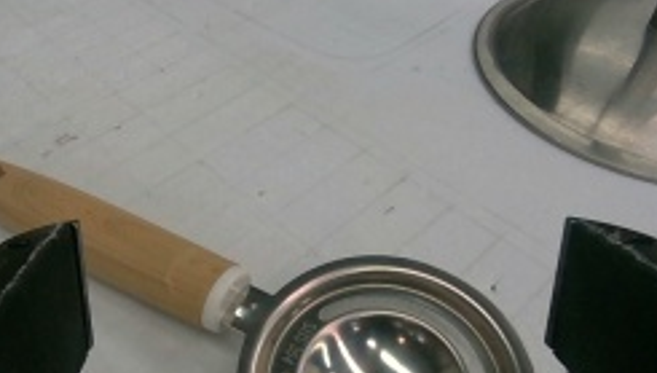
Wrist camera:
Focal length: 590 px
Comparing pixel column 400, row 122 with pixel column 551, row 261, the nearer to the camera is pixel column 551, row 261.
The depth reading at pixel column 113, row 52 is 10 in.
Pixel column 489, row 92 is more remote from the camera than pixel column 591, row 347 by 6 in.
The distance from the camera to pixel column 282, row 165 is 8 in.
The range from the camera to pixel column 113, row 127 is 9 in.
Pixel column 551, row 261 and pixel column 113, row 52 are 8 in apart.
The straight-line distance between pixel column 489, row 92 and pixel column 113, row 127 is 6 in.
